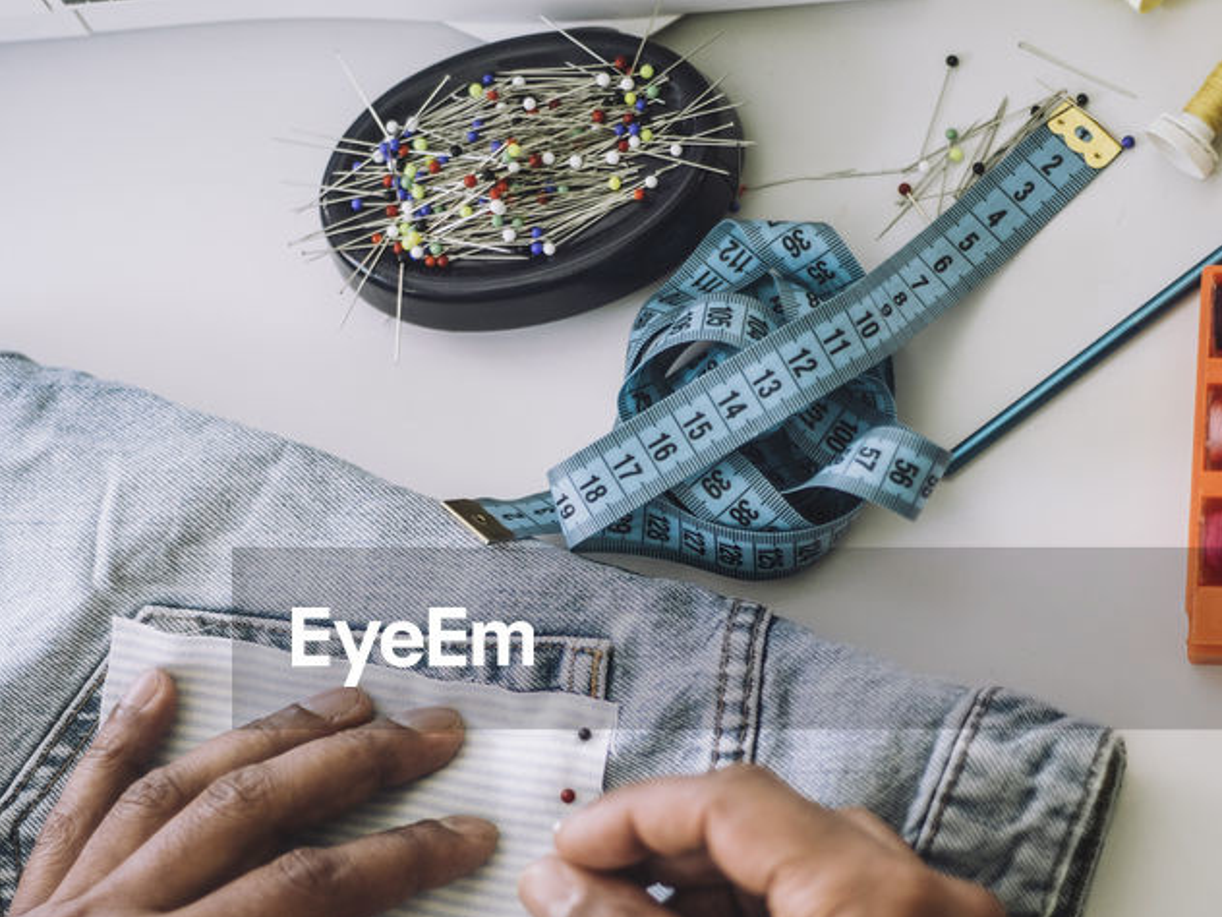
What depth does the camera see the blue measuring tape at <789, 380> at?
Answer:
From where the picture was taken, the blue measuring tape at <789, 380> is about 687 mm away.
